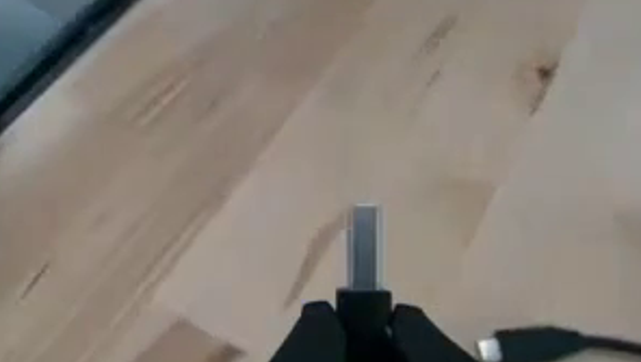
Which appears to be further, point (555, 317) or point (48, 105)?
point (48, 105)

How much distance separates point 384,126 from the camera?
0.292m

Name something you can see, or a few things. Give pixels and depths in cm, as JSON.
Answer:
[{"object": "USB plug", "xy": [362, 243], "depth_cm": 10.6}, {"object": "desk", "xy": [256, 157], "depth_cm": 28.1}]

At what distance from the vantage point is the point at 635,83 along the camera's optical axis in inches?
12.22

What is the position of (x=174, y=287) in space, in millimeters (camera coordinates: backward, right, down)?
(-246, -52, 37)

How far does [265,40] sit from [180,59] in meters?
0.038

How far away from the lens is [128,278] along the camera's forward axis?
0.247 m

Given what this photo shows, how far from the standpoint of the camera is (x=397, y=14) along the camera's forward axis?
331 millimetres

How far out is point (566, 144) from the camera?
29.0 cm

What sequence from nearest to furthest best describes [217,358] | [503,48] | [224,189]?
[217,358], [224,189], [503,48]

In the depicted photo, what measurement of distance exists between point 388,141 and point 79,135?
0.125 meters

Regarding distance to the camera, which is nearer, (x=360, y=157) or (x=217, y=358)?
(x=217, y=358)

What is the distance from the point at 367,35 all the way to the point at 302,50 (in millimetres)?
31

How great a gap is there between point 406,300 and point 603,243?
0.078 meters

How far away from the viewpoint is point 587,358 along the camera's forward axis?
0.237m

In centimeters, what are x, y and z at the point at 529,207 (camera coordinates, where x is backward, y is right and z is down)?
(-27.2, 7.9, 1.0)

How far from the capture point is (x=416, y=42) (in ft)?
1.055

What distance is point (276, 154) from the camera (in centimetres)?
28.2
